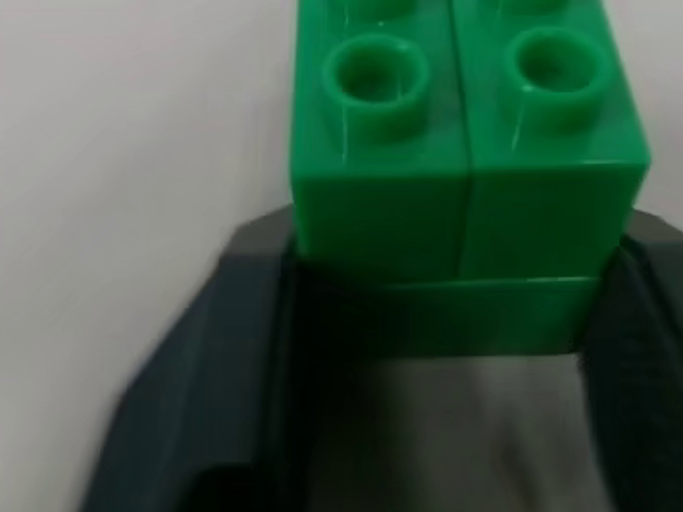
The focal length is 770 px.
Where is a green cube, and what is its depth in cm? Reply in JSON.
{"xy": [555, 131], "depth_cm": 7.1}
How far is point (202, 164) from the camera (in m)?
0.112
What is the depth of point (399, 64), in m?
0.076
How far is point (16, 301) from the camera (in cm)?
9.9
